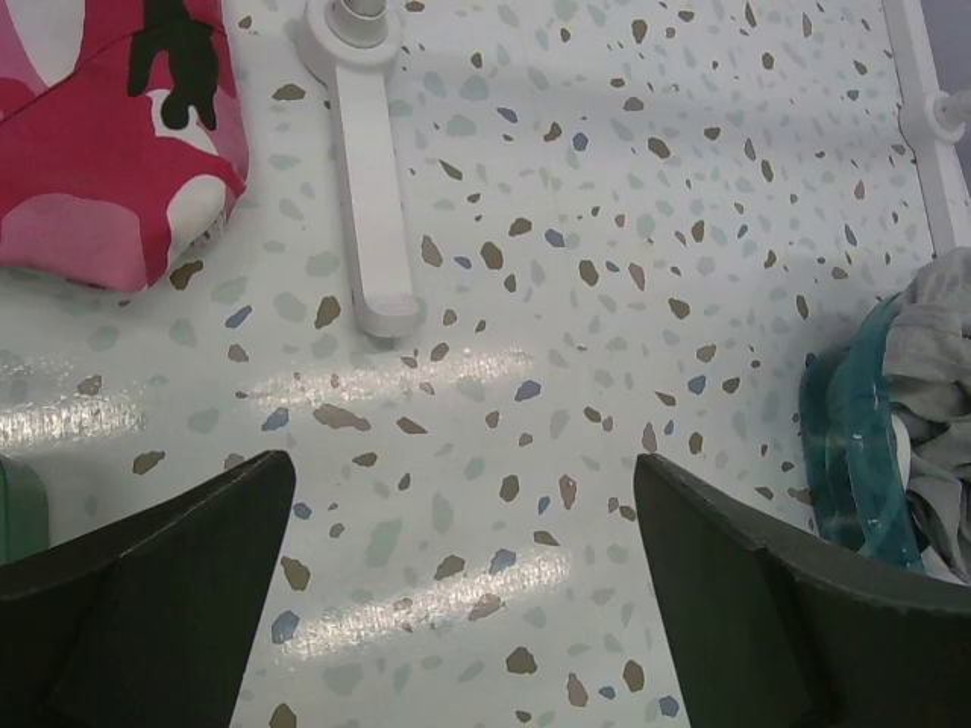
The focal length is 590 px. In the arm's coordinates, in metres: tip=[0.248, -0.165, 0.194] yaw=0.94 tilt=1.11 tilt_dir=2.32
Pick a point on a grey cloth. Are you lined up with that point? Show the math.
Grey cloth: pixel (929, 340)
Where the gripper would land if lowered vertically: (348, 487)
Gap right in the picture ≈ 0.324 m
Gap up in the picture ≈ 0.088 m
Picture right, in the arm's axes = (cos(yaw), sin(yaw)) = (cos(0.94), sin(0.94)) = (0.590, 0.808)
Picture up, in the arm's axes = (-sin(yaw), cos(yaw)) = (-0.808, 0.590)
Move = gap right · picture right + gap up · picture up = 0.324 · (0.590, 0.808) + 0.088 · (-0.808, 0.590) = (0.120, 0.314) m
Goal = tip + move = (0.248, -0.165) + (0.120, 0.314) = (0.368, 0.149) m
Length of the move = √(0.120² + 0.314²) = 0.336 m
Lined up (within 0.02 m)? 0.336 ≥ 0.02, so no
